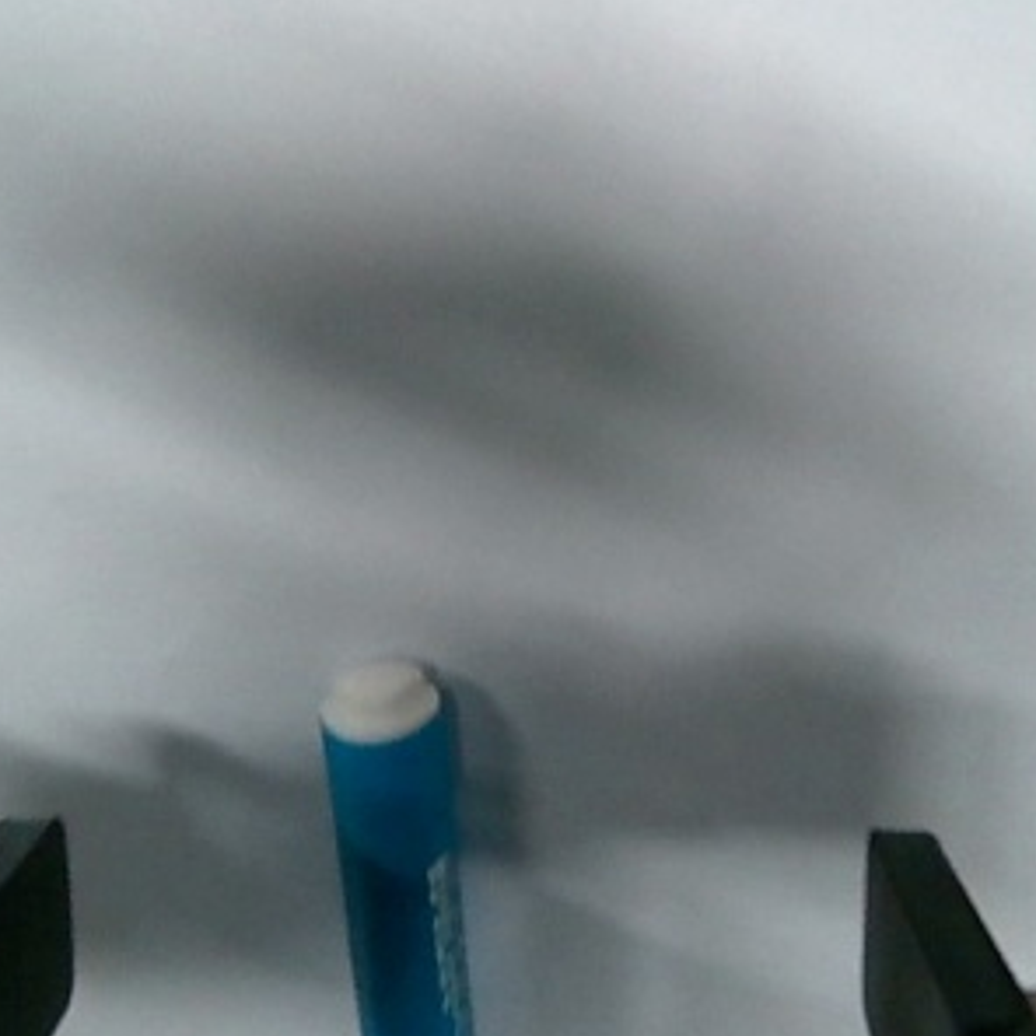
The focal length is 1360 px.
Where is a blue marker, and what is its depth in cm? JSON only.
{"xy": [386, 715], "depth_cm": 17.3}
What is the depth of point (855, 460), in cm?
17.5
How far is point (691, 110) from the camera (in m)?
0.17
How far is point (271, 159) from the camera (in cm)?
16.7
